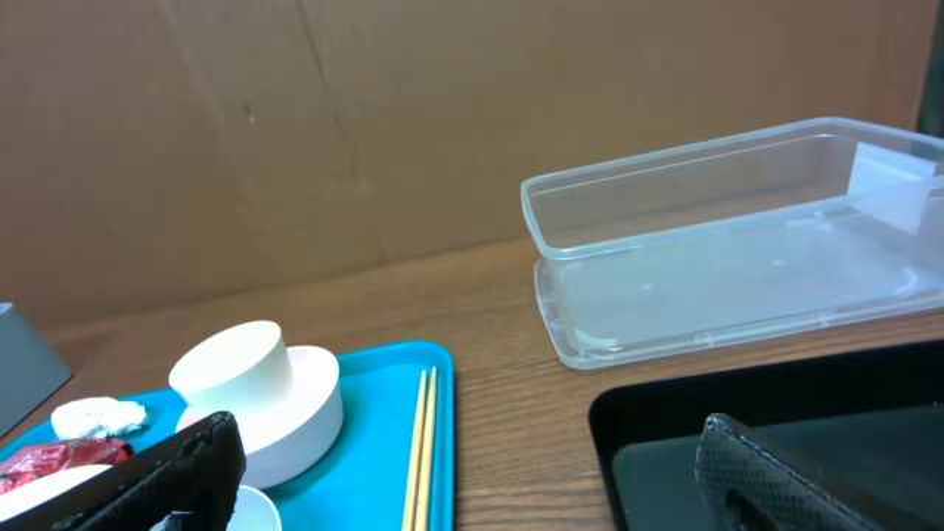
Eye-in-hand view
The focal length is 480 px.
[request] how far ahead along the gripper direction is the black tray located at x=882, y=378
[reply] About 156 millimeters.
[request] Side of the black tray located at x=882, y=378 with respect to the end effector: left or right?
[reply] Right.
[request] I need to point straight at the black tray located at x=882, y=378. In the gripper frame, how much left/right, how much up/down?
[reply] Right 243 millimeters / down 106 millimeters.
